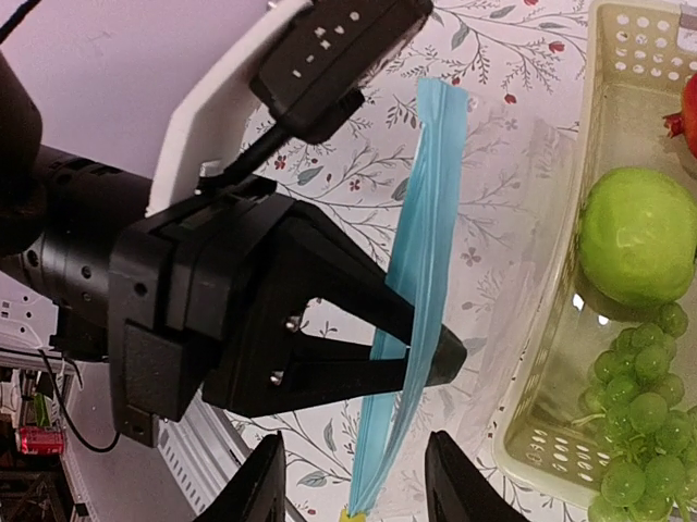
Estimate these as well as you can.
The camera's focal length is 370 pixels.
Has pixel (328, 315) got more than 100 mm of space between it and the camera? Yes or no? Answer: Yes
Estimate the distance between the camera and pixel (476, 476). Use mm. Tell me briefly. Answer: Maybe 67 mm.
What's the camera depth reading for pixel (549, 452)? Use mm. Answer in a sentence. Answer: Its depth is about 158 mm.
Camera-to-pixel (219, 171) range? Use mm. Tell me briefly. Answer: Close to 110 mm.
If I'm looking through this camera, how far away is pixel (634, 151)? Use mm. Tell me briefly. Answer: 209 mm, roughly.
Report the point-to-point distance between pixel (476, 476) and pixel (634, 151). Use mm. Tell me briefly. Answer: Around 262 mm, point to point.
